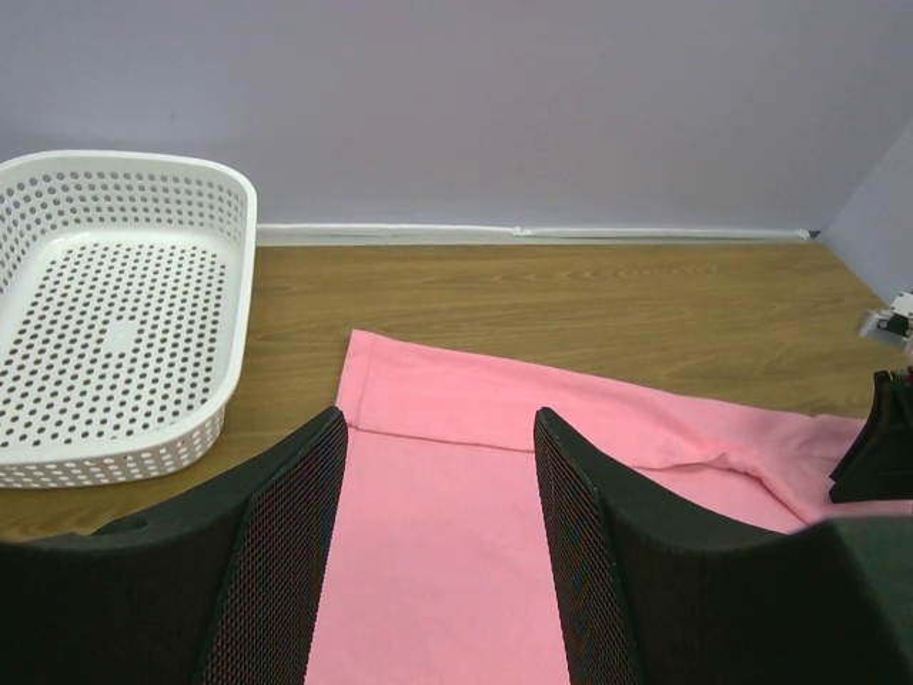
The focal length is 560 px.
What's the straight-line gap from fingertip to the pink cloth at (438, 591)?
approx 0.314 m
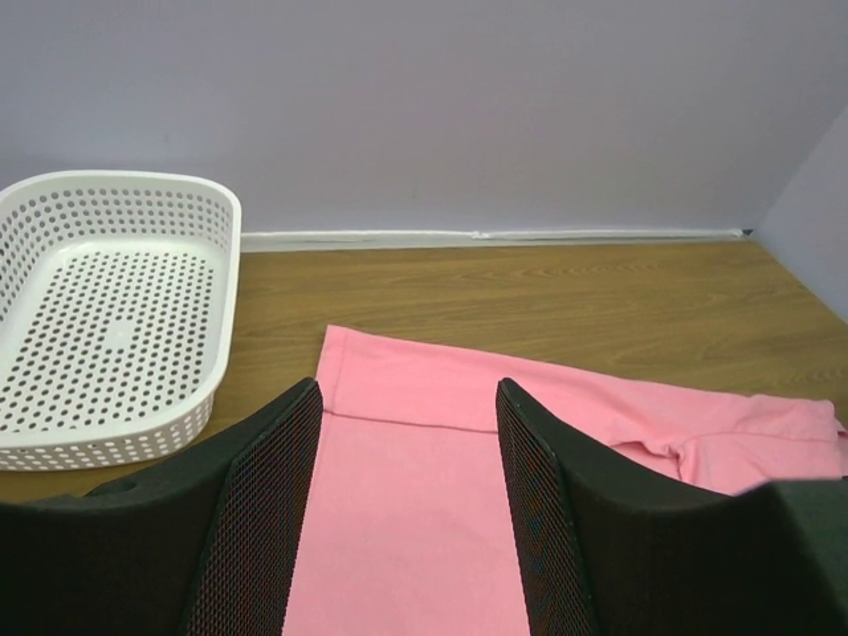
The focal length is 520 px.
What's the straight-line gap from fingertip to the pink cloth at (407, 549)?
approx 0.330 m
